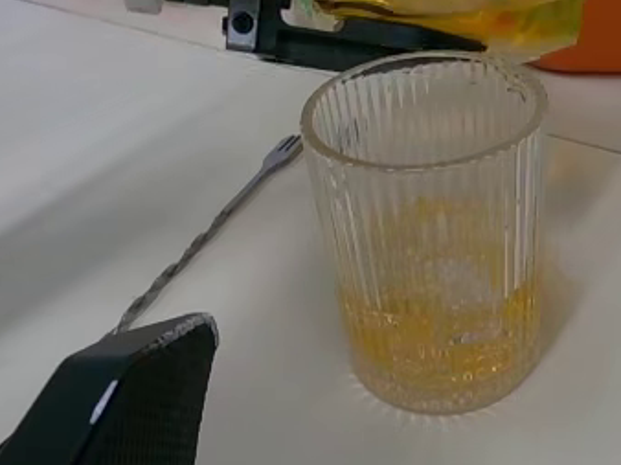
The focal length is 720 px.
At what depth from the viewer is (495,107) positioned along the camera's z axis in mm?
212

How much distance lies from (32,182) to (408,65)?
0.792ft

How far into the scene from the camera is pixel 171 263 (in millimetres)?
318

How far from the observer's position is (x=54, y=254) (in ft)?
1.10

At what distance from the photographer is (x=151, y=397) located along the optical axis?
80mm

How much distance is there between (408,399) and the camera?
22.9 cm

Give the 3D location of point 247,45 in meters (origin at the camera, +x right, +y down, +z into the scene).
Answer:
(-0.020, -0.060, 0.238)

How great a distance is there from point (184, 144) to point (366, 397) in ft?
0.68

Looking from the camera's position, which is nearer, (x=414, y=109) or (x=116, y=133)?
(x=414, y=109)

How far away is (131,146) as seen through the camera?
407 millimetres

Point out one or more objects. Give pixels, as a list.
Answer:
- ribbed glass (429,230)

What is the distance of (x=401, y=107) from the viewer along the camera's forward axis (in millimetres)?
224

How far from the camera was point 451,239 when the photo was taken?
0.615ft

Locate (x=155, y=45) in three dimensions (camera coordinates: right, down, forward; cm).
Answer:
(-10.5, -12.8, 51.8)

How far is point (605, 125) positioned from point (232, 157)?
0.19 meters

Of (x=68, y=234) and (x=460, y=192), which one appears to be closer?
(x=460, y=192)

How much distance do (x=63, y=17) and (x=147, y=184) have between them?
0.28 metres

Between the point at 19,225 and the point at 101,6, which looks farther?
the point at 101,6
